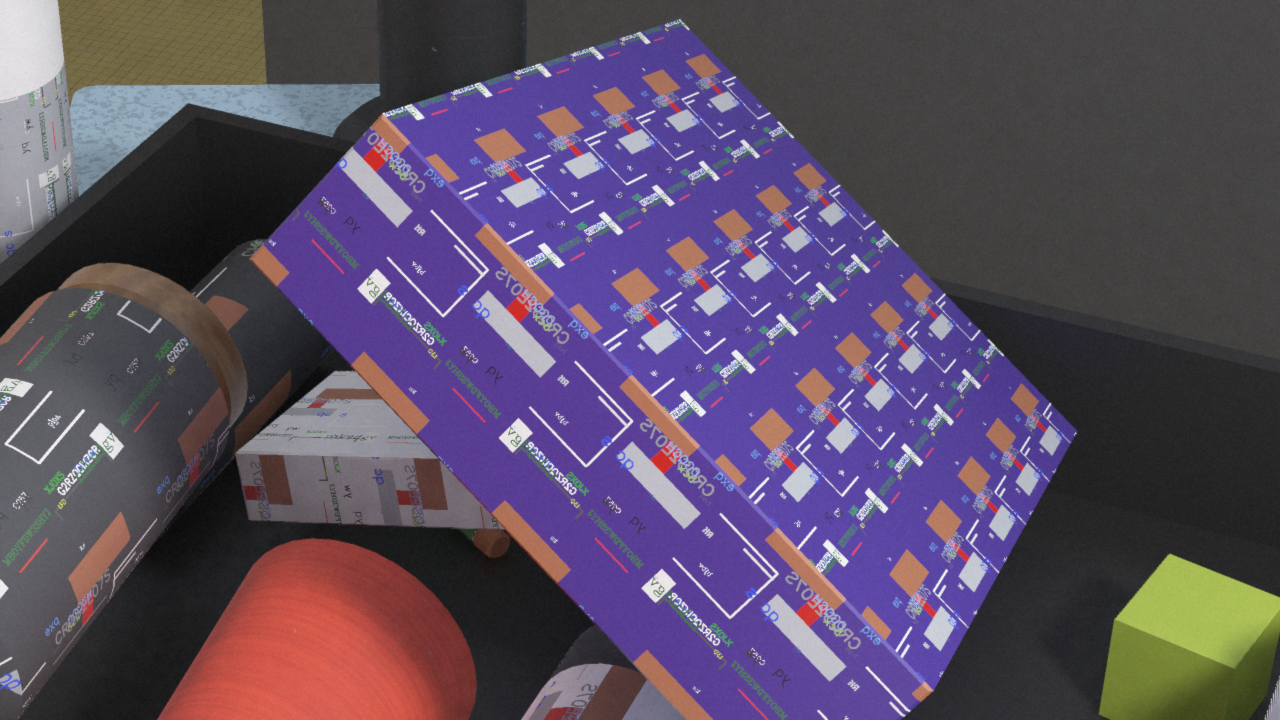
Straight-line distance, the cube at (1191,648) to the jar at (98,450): 13.4 inches.
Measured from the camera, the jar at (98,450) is 31.3 inches away.
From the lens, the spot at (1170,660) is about 32.9 inches away.
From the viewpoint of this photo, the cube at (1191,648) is 32.6 inches away.
